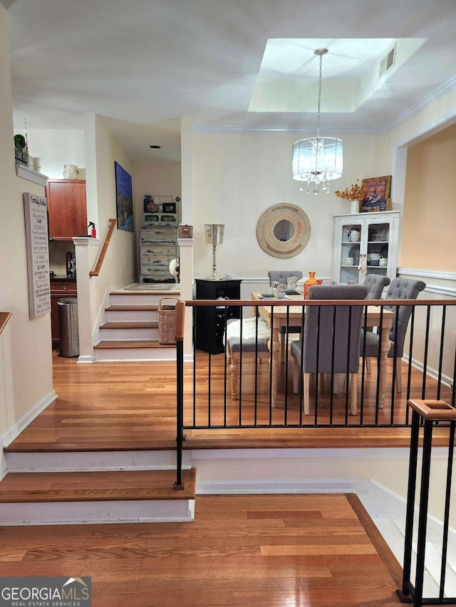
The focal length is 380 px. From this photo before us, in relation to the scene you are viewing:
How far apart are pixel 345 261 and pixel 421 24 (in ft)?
9.41

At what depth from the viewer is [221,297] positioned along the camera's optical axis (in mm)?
4824

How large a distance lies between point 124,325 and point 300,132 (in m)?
3.46

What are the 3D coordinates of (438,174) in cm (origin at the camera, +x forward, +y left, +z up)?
(468, -259, 158)

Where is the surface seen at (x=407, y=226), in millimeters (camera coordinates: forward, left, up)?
(4910, -2307, 991)

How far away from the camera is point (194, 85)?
3709mm

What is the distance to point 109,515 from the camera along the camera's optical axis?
2254 mm

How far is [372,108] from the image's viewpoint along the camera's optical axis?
14.5 ft

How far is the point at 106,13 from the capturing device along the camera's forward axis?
2598 millimetres

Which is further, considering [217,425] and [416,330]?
[416,330]

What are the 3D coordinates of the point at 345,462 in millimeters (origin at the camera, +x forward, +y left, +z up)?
(2613, -808, -1094)

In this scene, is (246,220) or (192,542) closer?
(192,542)

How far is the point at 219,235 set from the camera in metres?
5.01

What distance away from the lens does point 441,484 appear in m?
2.91

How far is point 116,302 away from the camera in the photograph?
5.11 m

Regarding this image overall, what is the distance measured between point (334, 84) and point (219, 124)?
1.47m

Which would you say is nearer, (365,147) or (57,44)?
(57,44)

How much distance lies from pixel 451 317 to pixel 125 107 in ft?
13.5

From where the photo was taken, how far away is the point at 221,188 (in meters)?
5.23

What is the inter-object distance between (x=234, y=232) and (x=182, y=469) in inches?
138

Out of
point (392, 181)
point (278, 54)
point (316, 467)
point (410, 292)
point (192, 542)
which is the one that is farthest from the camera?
point (392, 181)

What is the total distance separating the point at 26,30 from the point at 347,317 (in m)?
3.16

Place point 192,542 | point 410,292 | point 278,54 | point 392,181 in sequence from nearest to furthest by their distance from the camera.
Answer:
point 192,542 → point 410,292 → point 278,54 → point 392,181
